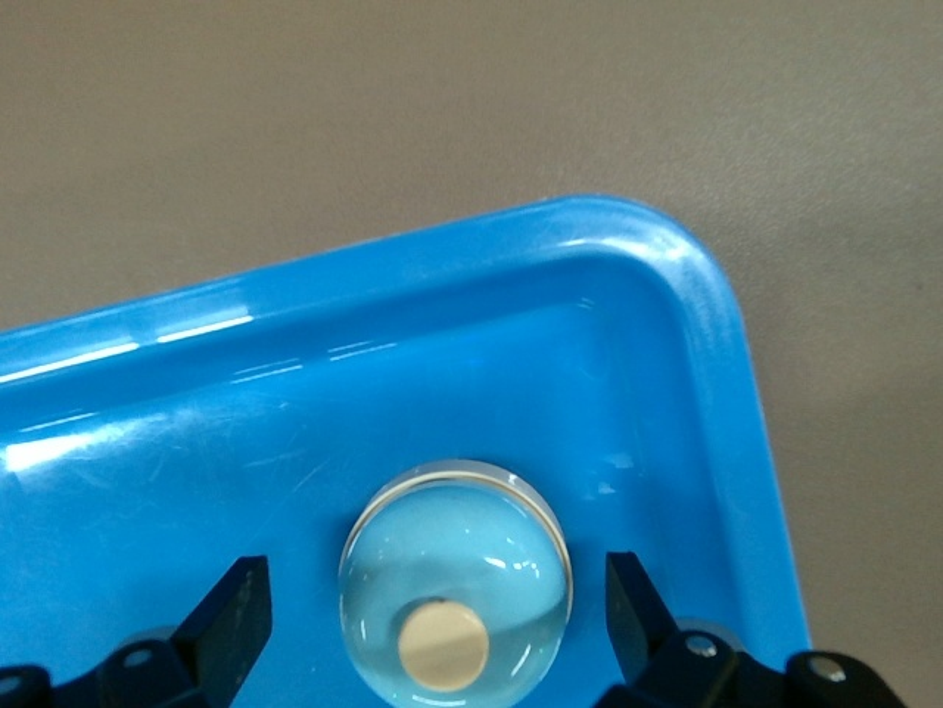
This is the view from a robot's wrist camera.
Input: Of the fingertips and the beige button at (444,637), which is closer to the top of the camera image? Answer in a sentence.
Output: The fingertips are closer to the top edge than the beige button at (444,637).
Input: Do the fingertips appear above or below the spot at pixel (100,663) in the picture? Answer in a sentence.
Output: In the picture, the fingertips are above the spot at pixel (100,663).
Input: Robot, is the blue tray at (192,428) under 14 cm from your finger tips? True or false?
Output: True
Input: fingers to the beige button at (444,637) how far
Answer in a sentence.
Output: The distance separating the beige button at (444,637) from the fingertips is 3.7 cm.
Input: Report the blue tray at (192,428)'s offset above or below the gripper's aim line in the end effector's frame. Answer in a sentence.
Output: The gripper's vertical error to the blue tray at (192,428), expressed in its own frame, is 3.8 cm up.
